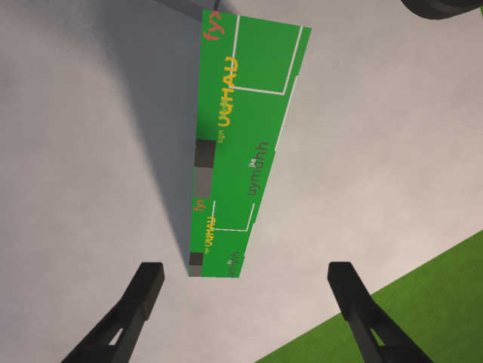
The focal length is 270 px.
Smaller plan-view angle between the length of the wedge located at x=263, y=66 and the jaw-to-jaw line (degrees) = 83
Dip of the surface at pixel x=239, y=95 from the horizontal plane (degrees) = 24
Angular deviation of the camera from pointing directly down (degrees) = 19
